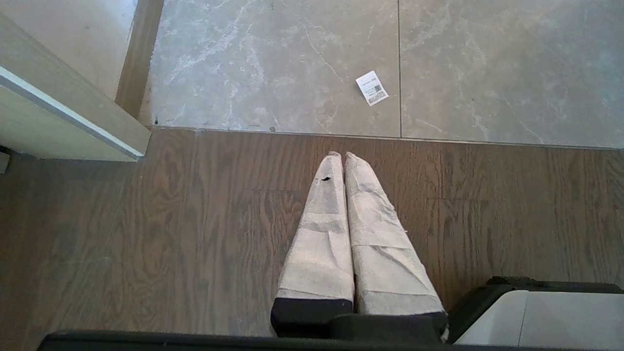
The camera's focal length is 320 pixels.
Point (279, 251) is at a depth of 65.1cm.
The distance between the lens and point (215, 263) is 64.7cm.
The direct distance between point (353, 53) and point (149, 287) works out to 70.1cm.
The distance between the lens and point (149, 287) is 63.9cm.
